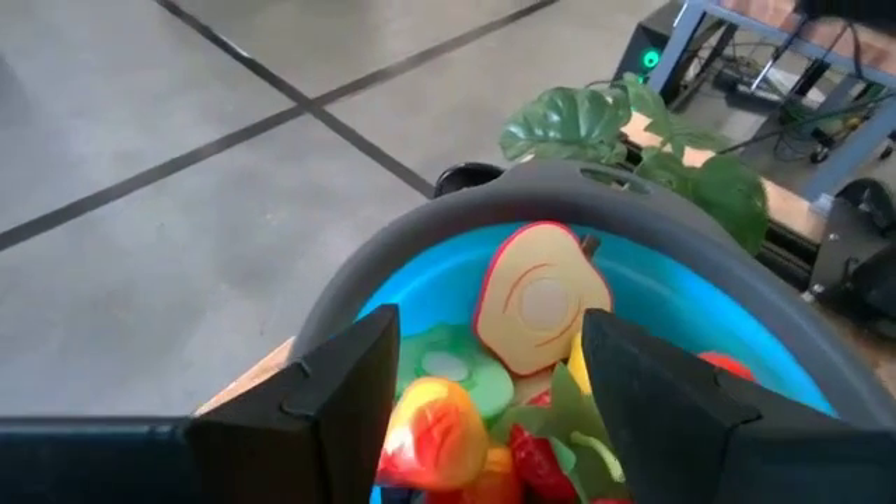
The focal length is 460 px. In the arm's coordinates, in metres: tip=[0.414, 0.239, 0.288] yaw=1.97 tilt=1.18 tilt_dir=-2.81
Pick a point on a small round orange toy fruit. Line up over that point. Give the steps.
Small round orange toy fruit: at (437, 436)
Going straight down, the gripper lands at: (472, 392)
Offset right in the image ~ -0.009 m
Offset up in the image ~ -0.014 m
Image right, in the arm's axes = (cos(yaw), sin(yaw)) = (cos(1.97), sin(1.97)) = (-0.389, 0.921)
Image up, in the arm's axes = (-sin(yaw), cos(yaw)) = (-0.921, -0.389)
Move = offset right * image right + offset up * image up = -0.009 * (-0.389, 0.921) + (-0.014) * (-0.921, -0.389) = (0.016, -0.003) m
Target = tip + move = (0.414, 0.239) + (0.016, -0.003) = (0.430, 0.236) m
Length of the move = sqrt(0.016**2 + (-0.003)**2) = 0.016 m
Lined up before moving (within 0.02 m)? 0.016 < 0.02, so yes
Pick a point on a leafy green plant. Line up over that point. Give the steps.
Leafy green plant: at (567, 125)
Going straight down, the gripper lands at: (472, 392)
Offset right in the image ~ 0.066 m
Offset up in the image ~ 0.187 m
Image right, in the arm's axes = (cos(yaw), sin(yaw)) = (cos(1.97), sin(1.97)) = (-0.389, 0.921)
Image up, in the arm's axes = (-sin(yaw), cos(yaw)) = (-0.921, -0.389)
Move = offset right * image right + offset up * image up = 0.066 * (-0.389, 0.921) + 0.187 * (-0.921, -0.389) = (-0.198, -0.012) m
Target = tip + move = (0.414, 0.239) + (-0.198, -0.012) = (0.216, 0.227) m
Length of the move = sqrt((-0.198)**2 + (-0.012)**2) = 0.198 m
Lined up before moving (within 0.02 m)? 0.198 >= 0.02, so no
